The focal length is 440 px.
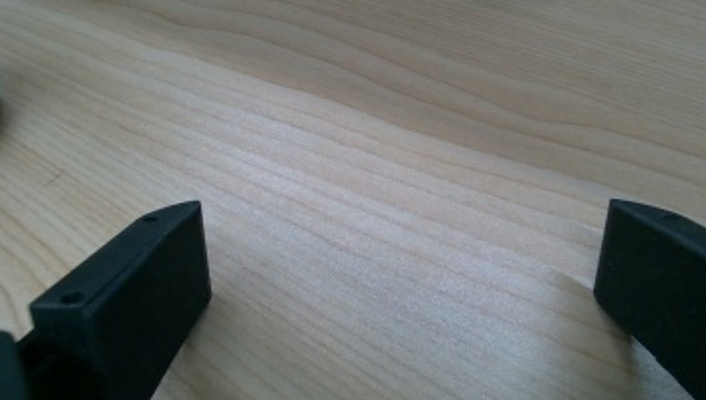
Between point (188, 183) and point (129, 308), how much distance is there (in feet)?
0.32

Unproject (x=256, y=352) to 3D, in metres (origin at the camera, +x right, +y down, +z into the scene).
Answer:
(-0.027, 0.043, 0.123)

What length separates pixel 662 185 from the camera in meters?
0.16

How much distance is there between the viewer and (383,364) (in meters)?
0.12

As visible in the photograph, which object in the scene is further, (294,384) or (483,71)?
(483,71)

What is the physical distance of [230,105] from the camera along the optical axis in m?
0.19

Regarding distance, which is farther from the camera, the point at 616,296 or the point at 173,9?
the point at 173,9

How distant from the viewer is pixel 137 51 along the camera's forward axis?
0.690 feet

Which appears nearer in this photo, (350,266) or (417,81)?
(350,266)

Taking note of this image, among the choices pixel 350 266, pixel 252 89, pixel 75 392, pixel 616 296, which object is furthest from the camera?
pixel 252 89

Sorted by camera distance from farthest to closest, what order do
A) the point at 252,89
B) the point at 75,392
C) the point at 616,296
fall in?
the point at 252,89, the point at 616,296, the point at 75,392

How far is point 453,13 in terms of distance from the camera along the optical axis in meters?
0.23

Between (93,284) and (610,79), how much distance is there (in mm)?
217

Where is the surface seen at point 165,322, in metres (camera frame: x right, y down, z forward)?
(-0.035, 0.023, 0.082)

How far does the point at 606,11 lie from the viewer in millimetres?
235

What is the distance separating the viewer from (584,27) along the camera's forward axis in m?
0.23

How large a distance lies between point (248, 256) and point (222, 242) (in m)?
0.01

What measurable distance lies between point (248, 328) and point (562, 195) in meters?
0.12

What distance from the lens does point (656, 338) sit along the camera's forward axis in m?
0.08

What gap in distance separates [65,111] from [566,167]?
0.675 feet

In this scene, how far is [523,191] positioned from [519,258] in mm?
28

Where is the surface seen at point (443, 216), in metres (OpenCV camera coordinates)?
(0.032, 0.006, 0.152)

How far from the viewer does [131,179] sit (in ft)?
0.53
